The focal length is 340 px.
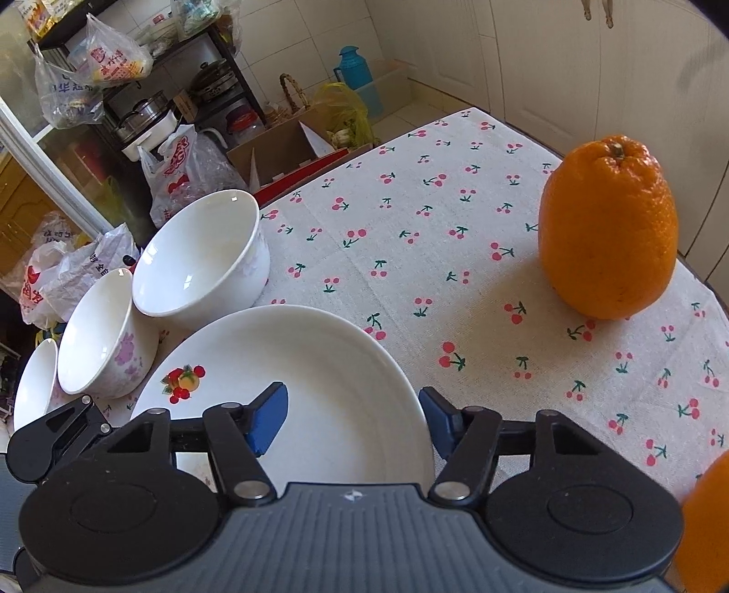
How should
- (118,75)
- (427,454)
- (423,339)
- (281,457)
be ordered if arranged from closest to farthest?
1. (427,454)
2. (281,457)
3. (423,339)
4. (118,75)

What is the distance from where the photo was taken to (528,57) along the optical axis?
0.654 meters

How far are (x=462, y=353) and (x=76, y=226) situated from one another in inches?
56.69

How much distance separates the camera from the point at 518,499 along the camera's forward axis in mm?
50

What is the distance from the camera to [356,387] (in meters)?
0.150

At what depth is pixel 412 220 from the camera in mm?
225

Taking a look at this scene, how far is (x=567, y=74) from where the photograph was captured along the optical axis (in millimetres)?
573

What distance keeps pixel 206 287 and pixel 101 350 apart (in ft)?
0.393

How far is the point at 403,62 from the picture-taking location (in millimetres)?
1268

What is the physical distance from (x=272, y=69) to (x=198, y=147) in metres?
0.649

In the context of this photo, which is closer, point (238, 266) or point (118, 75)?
point (238, 266)

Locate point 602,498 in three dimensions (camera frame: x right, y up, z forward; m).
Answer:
(0.048, -0.035, 0.044)

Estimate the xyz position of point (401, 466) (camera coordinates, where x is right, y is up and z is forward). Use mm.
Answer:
(19, -58, 119)

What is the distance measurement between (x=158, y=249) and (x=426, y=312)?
0.203 m

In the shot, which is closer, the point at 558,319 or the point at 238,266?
the point at 558,319

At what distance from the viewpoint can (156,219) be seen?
1.113 metres

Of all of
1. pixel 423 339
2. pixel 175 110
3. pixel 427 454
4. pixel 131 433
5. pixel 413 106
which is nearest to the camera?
pixel 131 433

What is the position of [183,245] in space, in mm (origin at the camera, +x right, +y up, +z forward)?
(-134, 53, 243)

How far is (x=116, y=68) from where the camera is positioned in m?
0.680

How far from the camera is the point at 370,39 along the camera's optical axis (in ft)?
4.198

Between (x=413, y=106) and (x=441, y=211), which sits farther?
(x=413, y=106)

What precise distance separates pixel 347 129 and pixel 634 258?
114.1 cm

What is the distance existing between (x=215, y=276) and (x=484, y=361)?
21.7 centimetres
